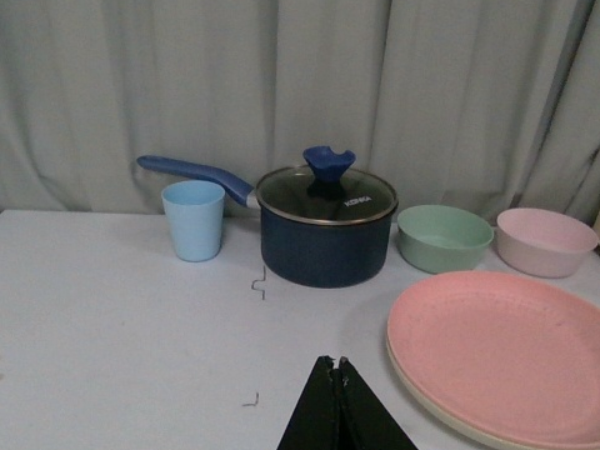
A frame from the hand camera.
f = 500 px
Q1. Estimate the true distance between pixel (x=184, y=99) and pixel (x=176, y=343).
A1. They're about 30.6 centimetres apart.

Q2. Pixel (x=329, y=321) is how far from pixel (x=93, y=83)?
A2. About 40.1 centimetres, straight-line.

Q3. At what distance from the camera does pixel (x=184, y=99) appear?
A3. I'd estimate 62.1 centimetres.

